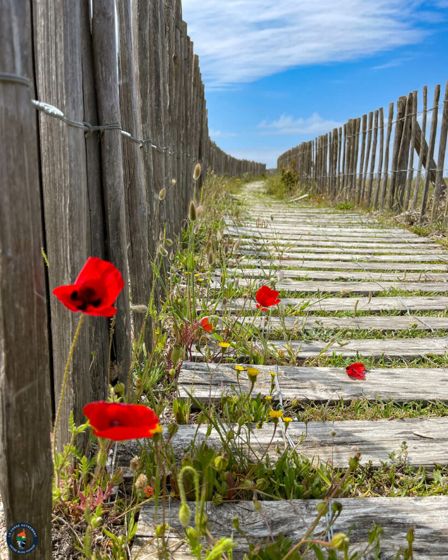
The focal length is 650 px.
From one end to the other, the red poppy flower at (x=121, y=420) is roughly six centimetres.
